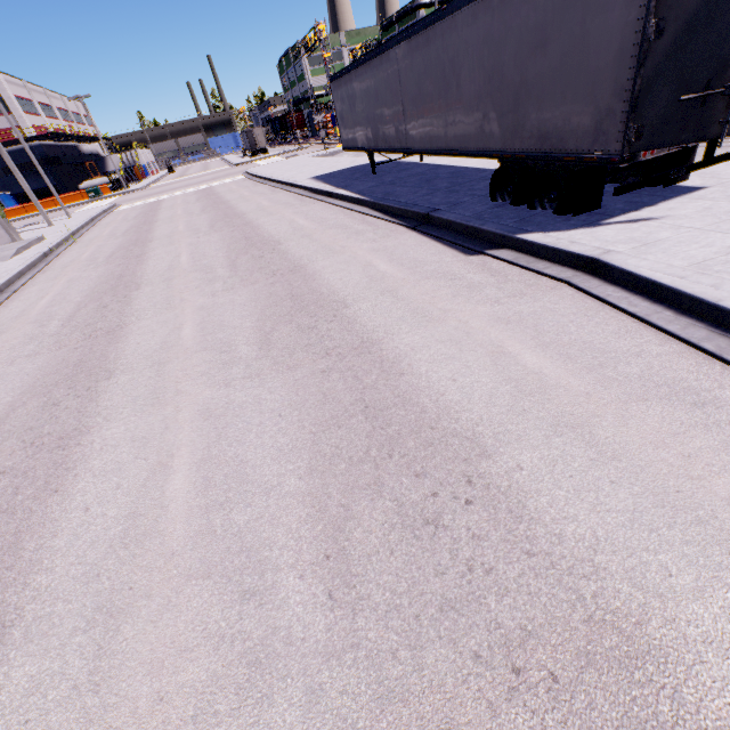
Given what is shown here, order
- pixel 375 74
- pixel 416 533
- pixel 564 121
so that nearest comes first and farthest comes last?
pixel 416 533
pixel 564 121
pixel 375 74

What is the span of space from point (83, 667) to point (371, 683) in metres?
1.84

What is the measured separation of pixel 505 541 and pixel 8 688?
3.28 m

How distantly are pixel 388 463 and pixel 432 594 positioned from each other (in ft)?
3.55

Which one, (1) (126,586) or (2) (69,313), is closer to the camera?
(1) (126,586)

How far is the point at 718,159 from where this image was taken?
6.01 m

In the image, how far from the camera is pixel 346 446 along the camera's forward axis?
11.2 feet

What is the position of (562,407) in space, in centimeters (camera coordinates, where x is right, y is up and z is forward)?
(177, -38, 327)

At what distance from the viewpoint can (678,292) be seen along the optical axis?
13.1 ft

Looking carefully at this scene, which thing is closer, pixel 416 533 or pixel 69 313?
pixel 416 533

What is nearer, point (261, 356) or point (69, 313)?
point (261, 356)

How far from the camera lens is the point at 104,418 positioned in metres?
4.61

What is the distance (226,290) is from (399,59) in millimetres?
8221

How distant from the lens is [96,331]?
7.24 m

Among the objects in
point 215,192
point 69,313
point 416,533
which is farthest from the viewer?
point 215,192

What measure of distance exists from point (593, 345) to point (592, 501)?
2.00 m

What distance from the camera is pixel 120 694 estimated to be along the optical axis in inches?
84.3

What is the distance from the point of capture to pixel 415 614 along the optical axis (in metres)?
2.18

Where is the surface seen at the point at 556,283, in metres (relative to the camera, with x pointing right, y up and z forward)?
(2.72, 1.16, 5.19)

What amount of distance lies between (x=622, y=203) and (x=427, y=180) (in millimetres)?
6774

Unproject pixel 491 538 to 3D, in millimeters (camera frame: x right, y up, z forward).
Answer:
(847, -1169, 2453)

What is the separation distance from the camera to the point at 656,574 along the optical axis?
2.11 metres

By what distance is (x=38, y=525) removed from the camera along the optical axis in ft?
11.0
